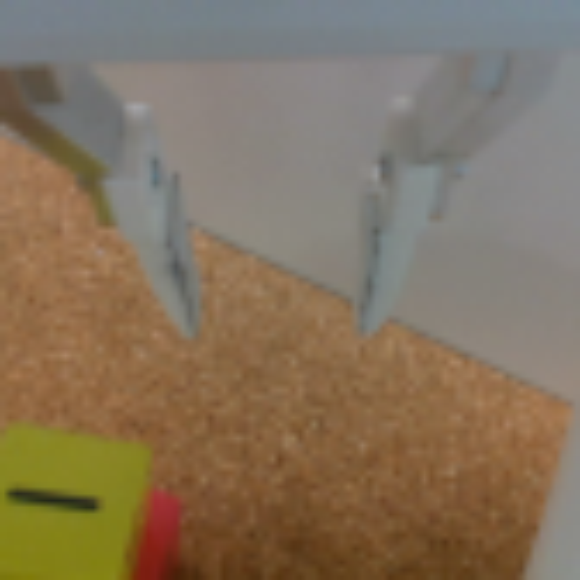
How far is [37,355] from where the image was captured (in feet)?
0.867

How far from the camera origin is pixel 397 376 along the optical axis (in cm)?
28.3

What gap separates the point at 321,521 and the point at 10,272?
0.155m

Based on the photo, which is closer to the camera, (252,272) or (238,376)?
(238,376)

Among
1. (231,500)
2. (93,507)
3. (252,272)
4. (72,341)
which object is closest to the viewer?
(93,507)

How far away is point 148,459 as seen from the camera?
16.9 cm

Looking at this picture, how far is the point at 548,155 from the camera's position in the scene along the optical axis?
0.285 metres

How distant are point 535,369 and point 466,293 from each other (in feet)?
0.133

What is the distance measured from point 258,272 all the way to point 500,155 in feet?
0.358

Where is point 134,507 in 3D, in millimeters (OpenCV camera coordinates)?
(-36, 48, 162)

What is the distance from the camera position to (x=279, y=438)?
256 mm

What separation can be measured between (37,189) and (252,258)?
0.100 meters

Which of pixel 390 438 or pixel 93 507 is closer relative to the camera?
pixel 93 507

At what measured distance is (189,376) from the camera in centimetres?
26.9

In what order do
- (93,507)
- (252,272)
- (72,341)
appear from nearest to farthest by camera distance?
(93,507)
(72,341)
(252,272)

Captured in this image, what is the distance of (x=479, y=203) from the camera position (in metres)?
0.291

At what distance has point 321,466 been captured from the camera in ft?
0.825

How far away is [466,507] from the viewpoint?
0.249m

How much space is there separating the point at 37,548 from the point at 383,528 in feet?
0.401

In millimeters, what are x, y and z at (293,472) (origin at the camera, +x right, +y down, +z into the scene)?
(-1, 62, 248)

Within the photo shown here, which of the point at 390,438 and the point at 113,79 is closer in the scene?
the point at 390,438

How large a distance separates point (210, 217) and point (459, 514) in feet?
0.520

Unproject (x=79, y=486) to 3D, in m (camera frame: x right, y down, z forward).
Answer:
(-0.048, 0.044, 0.162)
